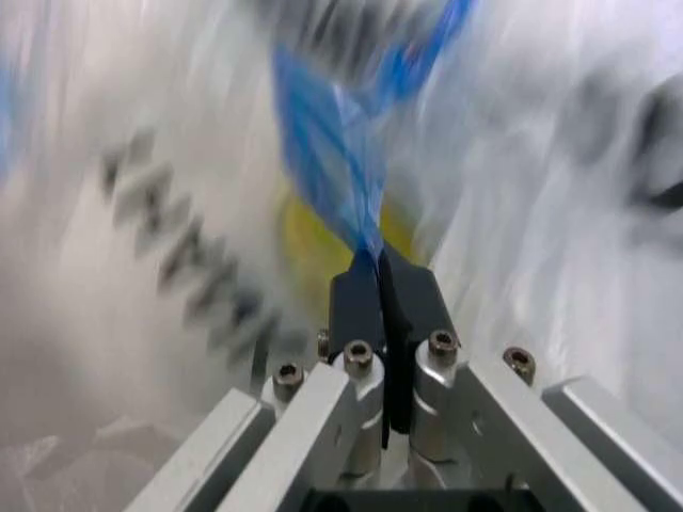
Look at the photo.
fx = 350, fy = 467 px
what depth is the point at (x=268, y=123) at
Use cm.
About 22.3 cm
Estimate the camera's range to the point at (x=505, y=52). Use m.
About 0.146 m
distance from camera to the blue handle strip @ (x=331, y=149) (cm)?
About 13.9 cm
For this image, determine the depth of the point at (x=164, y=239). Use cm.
About 22.9 cm
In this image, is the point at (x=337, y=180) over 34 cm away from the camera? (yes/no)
No
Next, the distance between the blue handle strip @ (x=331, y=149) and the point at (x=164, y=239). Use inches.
About 5.7 in
